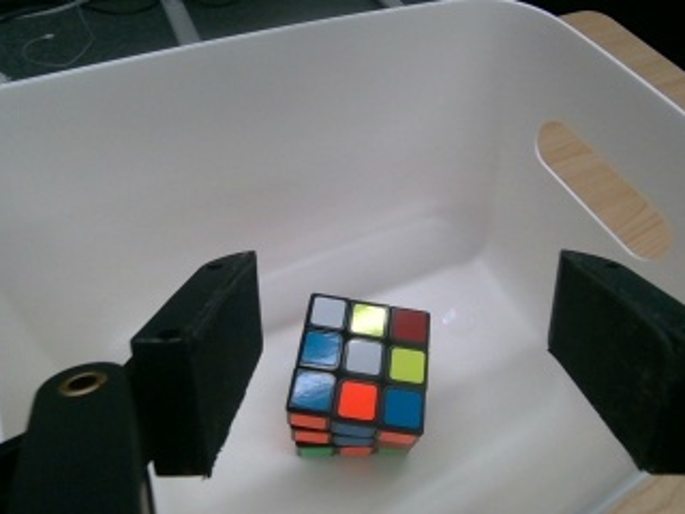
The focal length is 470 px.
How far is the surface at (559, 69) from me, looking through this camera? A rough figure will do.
0.21 m
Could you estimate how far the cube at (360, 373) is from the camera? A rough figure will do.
0.19 m
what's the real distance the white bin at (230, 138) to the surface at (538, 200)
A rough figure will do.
0.16 m
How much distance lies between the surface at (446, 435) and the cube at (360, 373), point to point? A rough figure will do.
0.08 m
